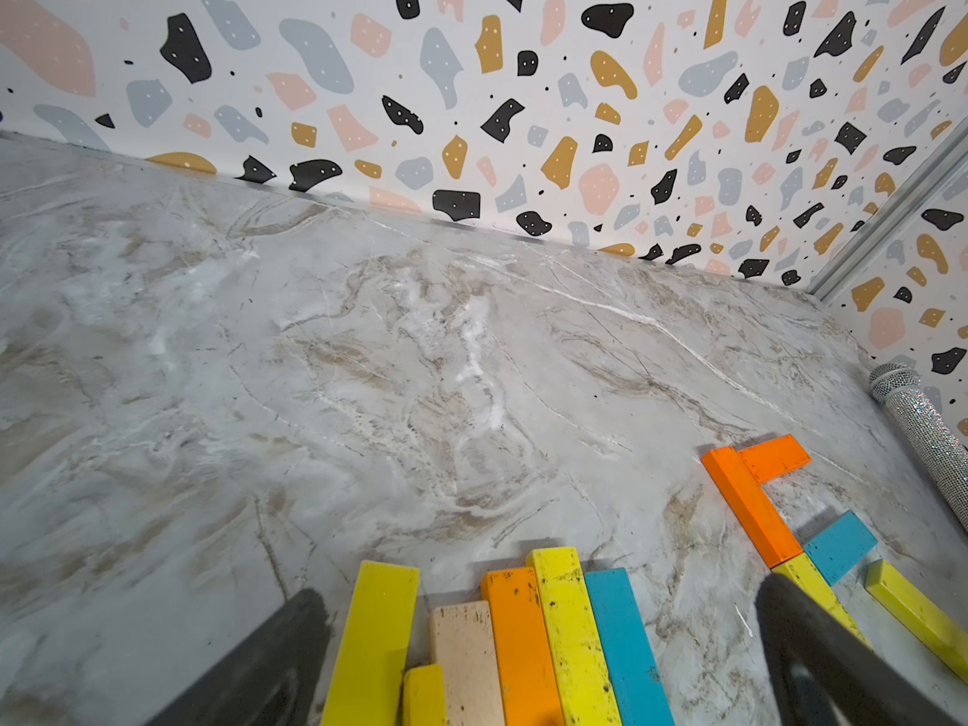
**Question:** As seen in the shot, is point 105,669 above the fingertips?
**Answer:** No.

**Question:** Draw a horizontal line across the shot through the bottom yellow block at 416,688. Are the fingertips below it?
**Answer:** No.

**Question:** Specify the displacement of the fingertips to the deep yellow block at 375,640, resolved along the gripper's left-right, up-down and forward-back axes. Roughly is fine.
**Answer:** Left 7 cm, down 10 cm, forward 5 cm.

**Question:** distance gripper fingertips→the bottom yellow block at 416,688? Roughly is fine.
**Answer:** Approx. 11 cm.

